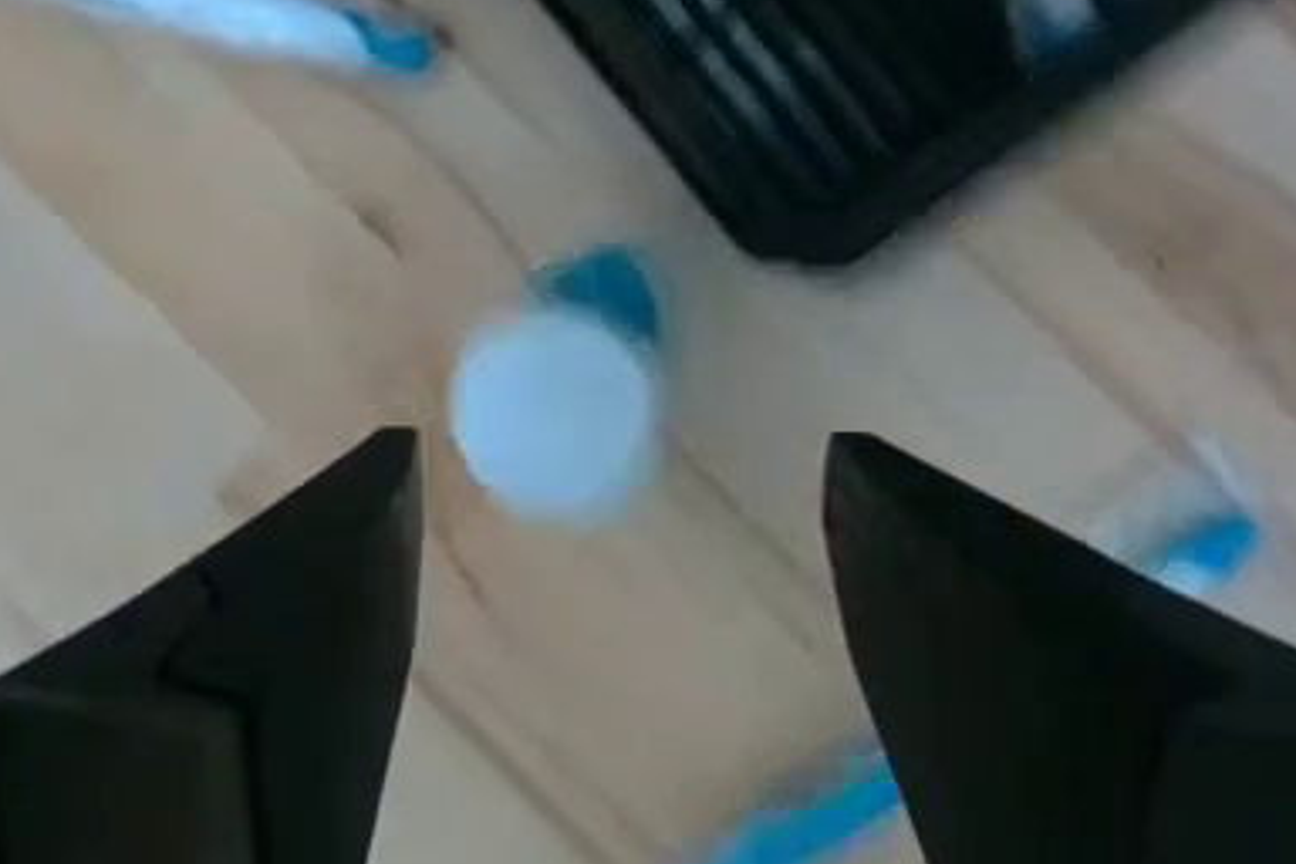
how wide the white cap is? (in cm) 2.2
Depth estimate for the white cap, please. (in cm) 11.7
